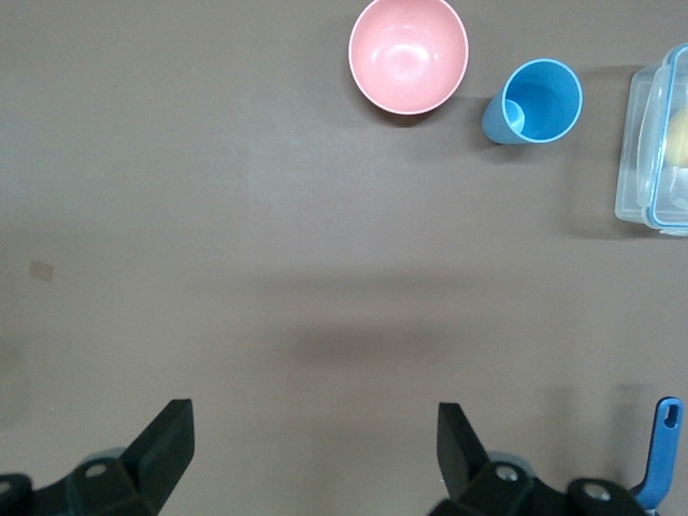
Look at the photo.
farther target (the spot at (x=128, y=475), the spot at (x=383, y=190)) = The spot at (x=383, y=190)
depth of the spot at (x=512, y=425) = 58 cm
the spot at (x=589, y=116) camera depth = 53 cm
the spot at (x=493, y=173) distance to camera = 54 cm
